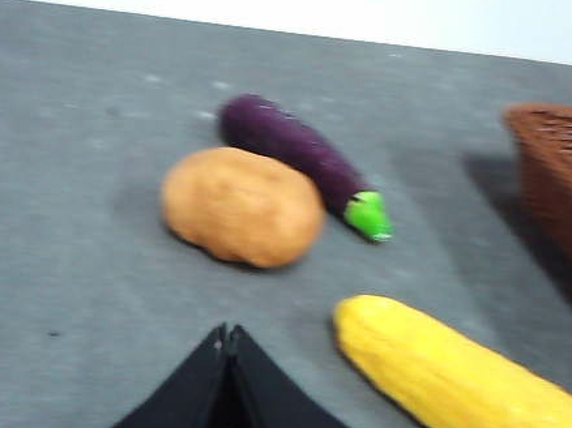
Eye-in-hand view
The gap between the jaw tips and the potato at <243, 206> is about 17.5 cm.
